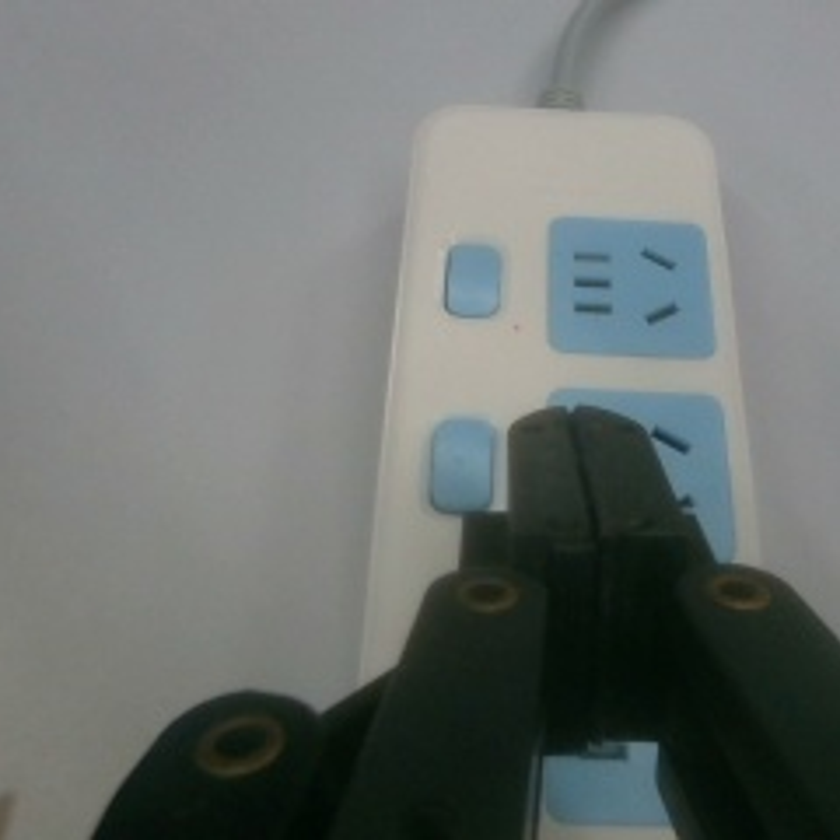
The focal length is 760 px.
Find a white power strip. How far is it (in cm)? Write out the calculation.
Pixel: (561, 302)
Opposite edges: (390, 393), (740, 393)
Size in pixels = 740 - 390 = 350 px
True size ≈ 7.0 cm
Depth = focal length · true size / size in pixels = 760 · 7.0 / 350 = 15.2 cm
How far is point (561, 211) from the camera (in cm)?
17.0
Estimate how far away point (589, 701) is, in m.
0.08
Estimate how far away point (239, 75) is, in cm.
22.3
